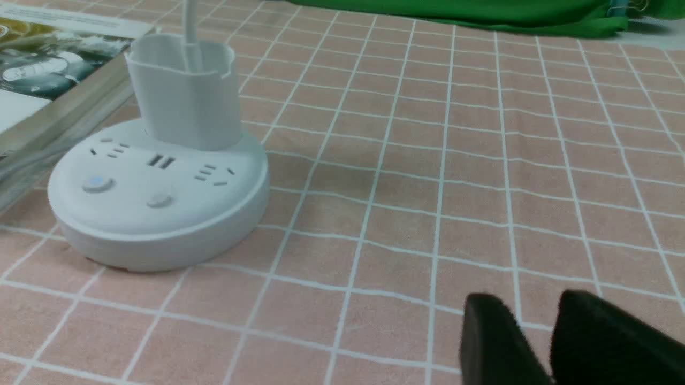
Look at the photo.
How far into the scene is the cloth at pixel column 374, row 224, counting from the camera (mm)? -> 307 millimeters.
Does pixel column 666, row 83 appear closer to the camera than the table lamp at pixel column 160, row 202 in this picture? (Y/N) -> N.
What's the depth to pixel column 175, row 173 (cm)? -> 28.8 centimeters.
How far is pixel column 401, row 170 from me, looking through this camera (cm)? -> 34.8 centimeters.
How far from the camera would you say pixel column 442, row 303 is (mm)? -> 265 millimeters.
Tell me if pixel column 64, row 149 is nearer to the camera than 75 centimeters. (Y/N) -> Y.
